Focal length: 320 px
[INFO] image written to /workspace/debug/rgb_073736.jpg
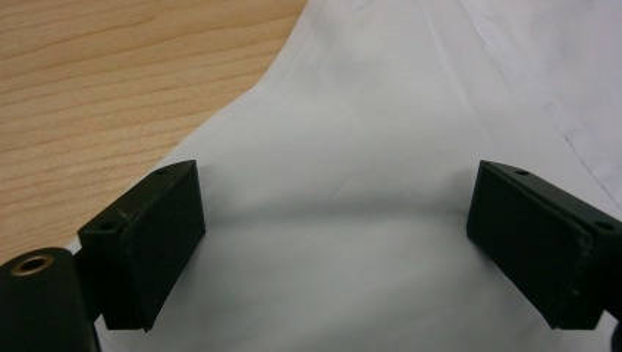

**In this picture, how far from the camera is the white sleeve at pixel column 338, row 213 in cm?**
10.1

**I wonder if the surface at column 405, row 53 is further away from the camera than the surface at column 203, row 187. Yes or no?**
yes

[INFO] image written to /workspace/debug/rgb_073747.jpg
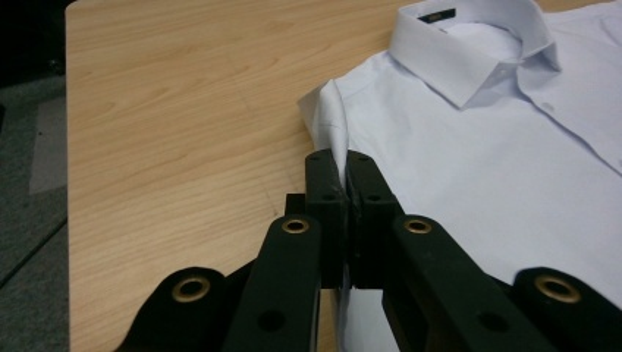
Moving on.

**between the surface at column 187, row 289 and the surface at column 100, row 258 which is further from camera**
surface at column 100, row 258

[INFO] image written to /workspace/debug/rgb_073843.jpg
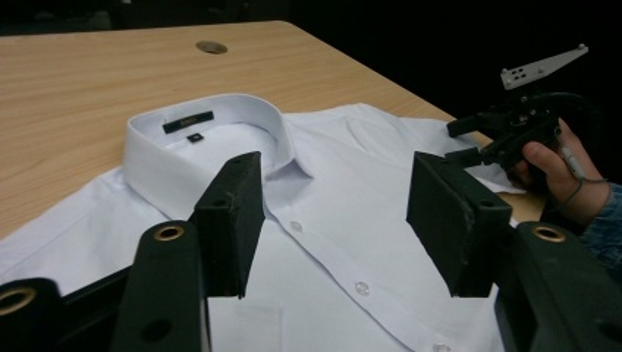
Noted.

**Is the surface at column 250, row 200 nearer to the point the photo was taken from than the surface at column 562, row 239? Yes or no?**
no

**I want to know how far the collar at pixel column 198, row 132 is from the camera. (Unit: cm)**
33.5

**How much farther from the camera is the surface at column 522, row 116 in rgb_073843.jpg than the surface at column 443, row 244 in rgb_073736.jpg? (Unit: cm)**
28.4

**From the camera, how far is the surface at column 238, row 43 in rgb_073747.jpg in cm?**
35.8

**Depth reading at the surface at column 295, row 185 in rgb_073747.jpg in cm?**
23.8

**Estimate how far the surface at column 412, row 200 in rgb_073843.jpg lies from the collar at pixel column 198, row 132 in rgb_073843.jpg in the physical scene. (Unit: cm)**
28.3

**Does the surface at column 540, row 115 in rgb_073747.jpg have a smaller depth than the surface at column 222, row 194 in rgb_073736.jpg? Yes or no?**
no

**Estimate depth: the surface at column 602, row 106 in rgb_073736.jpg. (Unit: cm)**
11.9

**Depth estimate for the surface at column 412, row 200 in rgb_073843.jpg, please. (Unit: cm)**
10.1

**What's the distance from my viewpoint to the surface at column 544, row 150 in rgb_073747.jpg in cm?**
25.5

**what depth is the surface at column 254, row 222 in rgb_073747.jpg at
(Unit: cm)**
22.0

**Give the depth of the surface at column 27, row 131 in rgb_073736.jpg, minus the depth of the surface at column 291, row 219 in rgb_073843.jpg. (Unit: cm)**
-16.5

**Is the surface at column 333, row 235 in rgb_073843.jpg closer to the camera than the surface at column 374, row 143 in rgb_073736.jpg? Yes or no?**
no

